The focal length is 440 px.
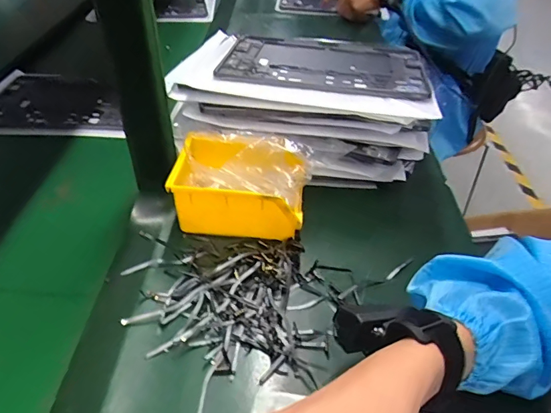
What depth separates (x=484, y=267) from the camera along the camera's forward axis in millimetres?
342

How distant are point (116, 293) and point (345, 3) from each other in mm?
877

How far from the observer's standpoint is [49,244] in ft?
1.656

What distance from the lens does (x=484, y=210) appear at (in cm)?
199.2

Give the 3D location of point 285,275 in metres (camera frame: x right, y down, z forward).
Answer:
(0.010, 0.069, 0.445)

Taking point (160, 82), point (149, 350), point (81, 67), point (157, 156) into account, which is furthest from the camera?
point (81, 67)

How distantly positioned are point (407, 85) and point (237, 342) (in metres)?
0.363

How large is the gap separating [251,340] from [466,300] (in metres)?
0.181

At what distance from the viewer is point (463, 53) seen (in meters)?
0.960

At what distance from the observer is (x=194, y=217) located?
470 millimetres

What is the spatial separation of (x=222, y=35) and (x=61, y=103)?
287 mm

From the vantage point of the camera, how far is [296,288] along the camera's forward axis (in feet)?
1.457

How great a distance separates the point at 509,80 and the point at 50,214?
1079 millimetres

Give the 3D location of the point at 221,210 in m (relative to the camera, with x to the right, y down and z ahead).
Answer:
(-0.056, 0.005, 0.460)

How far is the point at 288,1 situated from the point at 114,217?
86.1cm

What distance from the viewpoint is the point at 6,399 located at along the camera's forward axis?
0.450 metres

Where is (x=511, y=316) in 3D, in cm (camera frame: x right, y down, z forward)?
(17.0, 7.9, 32.0)

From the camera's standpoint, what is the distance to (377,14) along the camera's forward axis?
3.435 feet

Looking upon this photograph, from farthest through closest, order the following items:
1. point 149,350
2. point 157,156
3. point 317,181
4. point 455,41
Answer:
point 455,41, point 317,181, point 157,156, point 149,350

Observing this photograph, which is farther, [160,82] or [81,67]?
[81,67]

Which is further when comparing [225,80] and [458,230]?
[458,230]

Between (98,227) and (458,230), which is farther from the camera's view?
(458,230)

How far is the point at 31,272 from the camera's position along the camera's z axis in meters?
0.487
